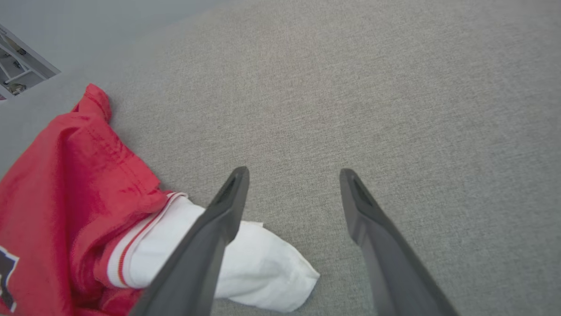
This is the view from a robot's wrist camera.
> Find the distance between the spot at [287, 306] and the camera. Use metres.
0.139
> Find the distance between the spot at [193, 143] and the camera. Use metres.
0.217
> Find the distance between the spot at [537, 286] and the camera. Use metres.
0.113
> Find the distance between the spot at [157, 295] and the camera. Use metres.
0.055
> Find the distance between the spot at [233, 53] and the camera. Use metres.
0.272
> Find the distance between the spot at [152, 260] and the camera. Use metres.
0.140
